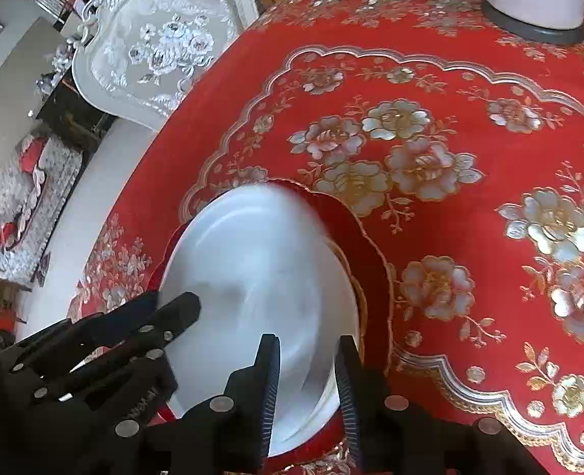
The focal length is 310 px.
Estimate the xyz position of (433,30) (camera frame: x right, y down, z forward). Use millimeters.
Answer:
(158, -242, 277)

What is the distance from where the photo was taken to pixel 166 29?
594 mm

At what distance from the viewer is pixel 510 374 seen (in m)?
0.146

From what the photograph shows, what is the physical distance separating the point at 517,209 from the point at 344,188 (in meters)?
0.137

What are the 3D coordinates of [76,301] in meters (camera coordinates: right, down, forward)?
(-0.344, 0.093, 0.406)

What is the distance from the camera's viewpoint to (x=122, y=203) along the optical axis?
1.391 ft

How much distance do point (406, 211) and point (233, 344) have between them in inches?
5.92

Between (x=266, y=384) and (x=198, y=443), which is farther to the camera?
(x=266, y=384)

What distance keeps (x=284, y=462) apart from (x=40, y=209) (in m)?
3.496

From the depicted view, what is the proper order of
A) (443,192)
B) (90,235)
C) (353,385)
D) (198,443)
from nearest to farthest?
(198,443), (353,385), (443,192), (90,235)

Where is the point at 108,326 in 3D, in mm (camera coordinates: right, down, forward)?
(-106, 49, 153)

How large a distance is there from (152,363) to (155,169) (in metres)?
0.365

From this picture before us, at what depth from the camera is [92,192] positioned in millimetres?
2372

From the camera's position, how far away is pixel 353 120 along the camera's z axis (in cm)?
27.3

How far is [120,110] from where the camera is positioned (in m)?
0.677

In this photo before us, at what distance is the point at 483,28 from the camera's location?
0.248 metres

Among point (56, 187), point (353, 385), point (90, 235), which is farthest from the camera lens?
point (56, 187)

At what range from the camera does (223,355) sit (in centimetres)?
16.2

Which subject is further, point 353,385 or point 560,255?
point 560,255

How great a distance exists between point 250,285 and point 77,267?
100.31 inches

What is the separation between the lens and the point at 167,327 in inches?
5.69

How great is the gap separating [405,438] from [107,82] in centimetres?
86.0

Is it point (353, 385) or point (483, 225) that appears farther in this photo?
point (483, 225)
